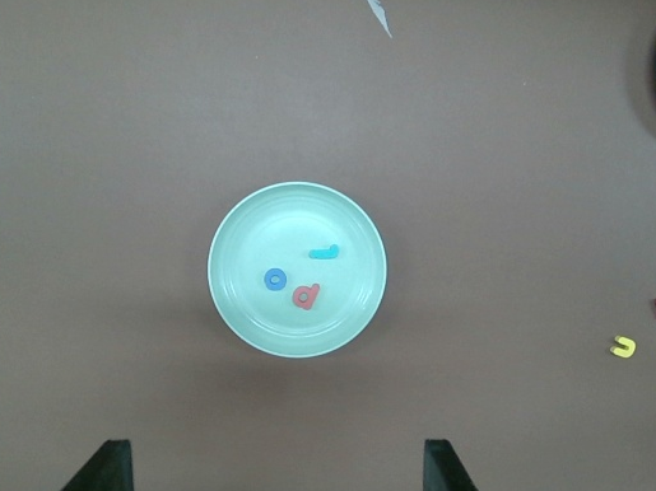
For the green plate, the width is 7.8in.
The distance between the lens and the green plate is 22.2in.
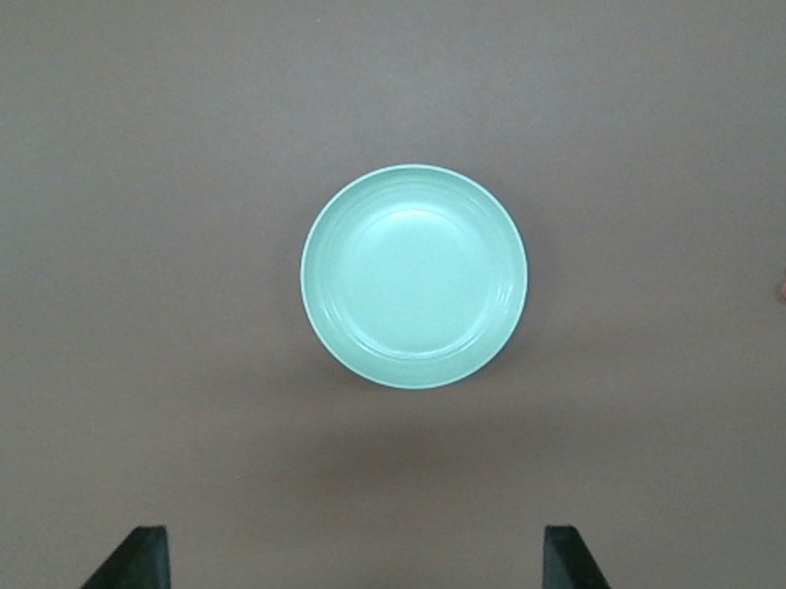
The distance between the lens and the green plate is 22.6in.
